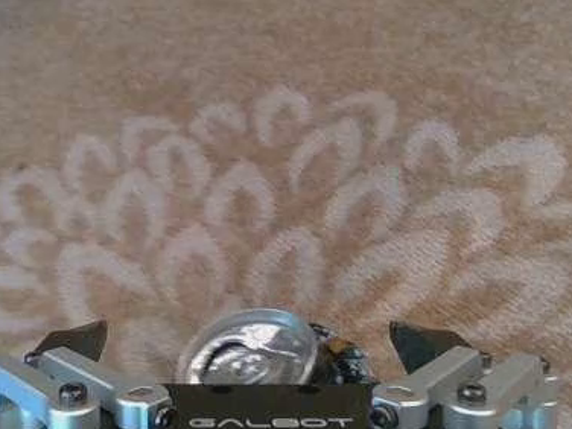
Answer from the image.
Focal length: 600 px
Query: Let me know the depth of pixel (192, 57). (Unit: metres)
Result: 0.432
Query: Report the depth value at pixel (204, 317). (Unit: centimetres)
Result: 28.2
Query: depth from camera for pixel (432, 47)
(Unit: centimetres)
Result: 40.9
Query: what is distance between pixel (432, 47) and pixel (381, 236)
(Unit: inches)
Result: 6.6
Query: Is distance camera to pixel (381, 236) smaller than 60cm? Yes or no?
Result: Yes.
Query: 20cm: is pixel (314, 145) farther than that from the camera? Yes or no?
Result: Yes.
